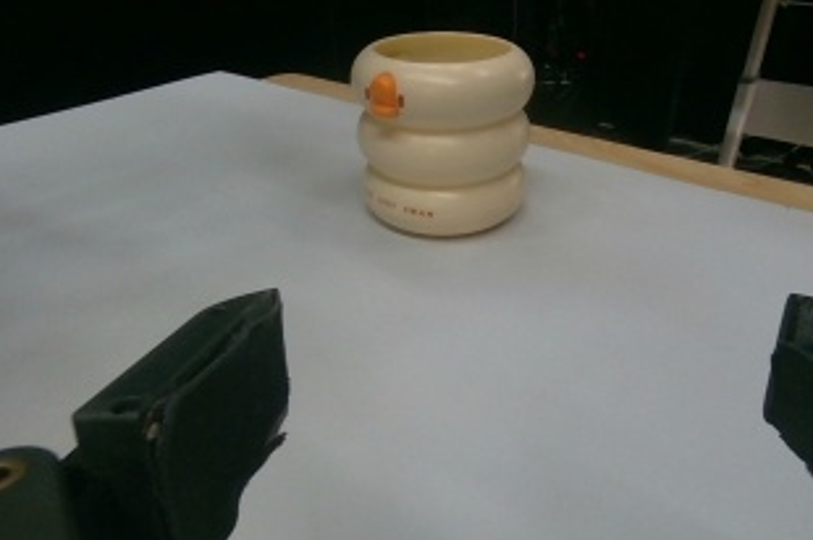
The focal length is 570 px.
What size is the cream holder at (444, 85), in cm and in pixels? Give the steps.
Physical size ≈ 9.6 cm
Edges: (357, 133), (528, 133)
Size in the image = 528 − 357 = 171 px
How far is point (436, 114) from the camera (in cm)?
29.2
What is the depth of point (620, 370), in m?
0.247
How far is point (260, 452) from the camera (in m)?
0.080
